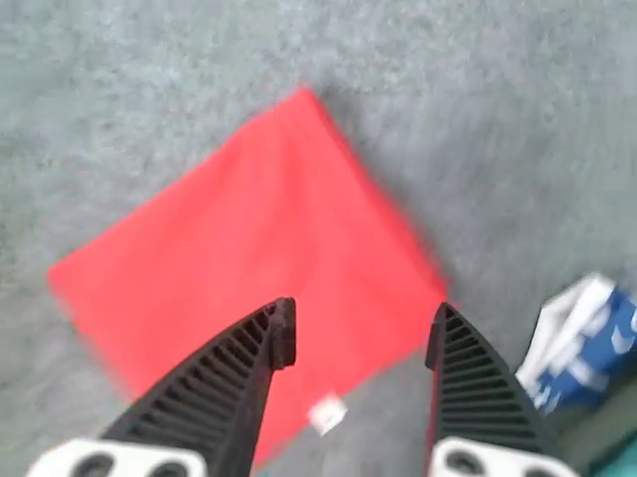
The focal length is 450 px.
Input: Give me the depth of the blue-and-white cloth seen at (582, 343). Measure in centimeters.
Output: 23 centimeters
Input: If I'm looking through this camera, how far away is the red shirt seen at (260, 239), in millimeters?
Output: 252 millimeters
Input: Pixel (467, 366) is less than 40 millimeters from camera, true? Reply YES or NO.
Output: NO
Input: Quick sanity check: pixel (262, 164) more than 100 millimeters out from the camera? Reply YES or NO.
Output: YES
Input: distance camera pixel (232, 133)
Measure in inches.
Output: 10 inches
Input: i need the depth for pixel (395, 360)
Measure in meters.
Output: 0.26 meters
